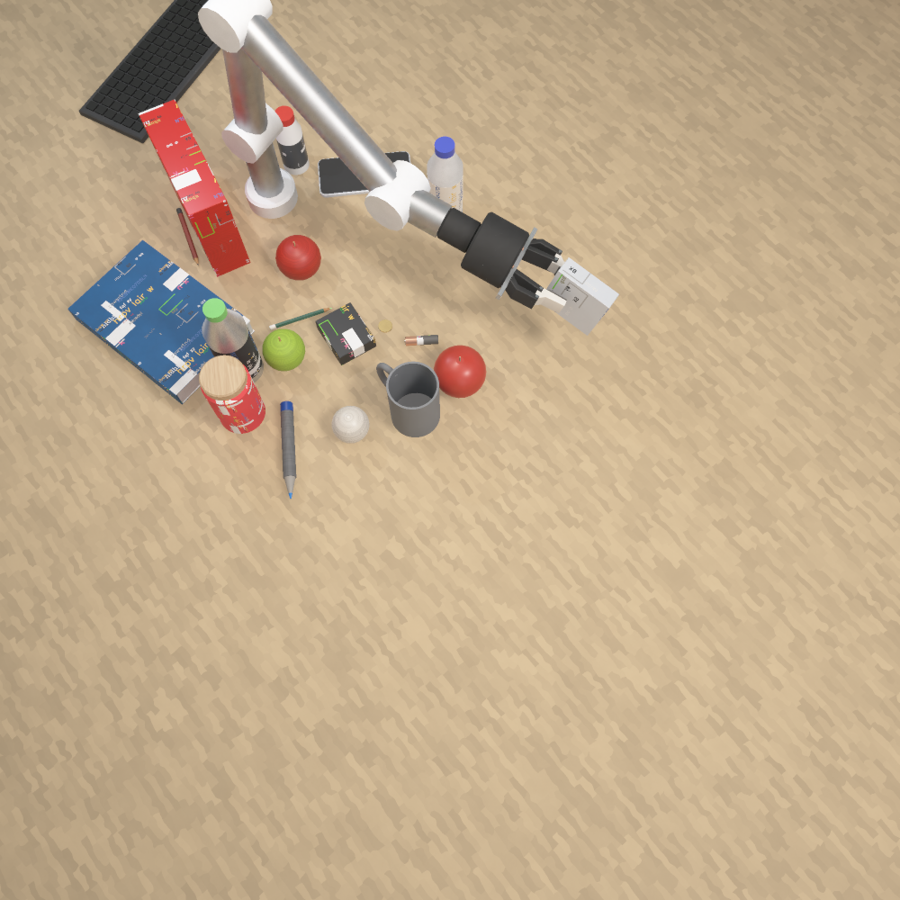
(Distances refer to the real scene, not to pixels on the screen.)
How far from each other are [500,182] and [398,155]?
17.7 cm

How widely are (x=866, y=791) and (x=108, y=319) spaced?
1.235 metres

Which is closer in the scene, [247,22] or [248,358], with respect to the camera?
[247,22]

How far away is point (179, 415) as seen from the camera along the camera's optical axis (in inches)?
51.68

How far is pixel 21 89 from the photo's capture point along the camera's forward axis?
153.8cm

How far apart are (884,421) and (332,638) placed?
33.74 inches

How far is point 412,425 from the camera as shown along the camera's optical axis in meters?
1.254

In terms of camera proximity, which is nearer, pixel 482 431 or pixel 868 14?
pixel 482 431

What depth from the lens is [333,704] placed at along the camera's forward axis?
3.811 feet

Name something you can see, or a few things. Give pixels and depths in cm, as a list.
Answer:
- pencil (299, 319): 136.3 cm
- box (581, 296): 115.9 cm

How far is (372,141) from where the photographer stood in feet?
3.738

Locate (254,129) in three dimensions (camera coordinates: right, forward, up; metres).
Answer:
(-0.279, 1.262, 0.457)

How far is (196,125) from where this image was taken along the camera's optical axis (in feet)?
4.945

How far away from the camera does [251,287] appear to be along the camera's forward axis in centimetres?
139.1

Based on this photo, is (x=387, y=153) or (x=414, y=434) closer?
(x=414, y=434)

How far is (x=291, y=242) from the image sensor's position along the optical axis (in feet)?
4.416

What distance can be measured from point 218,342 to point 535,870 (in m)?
0.796

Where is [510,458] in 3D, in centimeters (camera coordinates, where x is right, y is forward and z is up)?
(8.8, 128.5, -1.2)
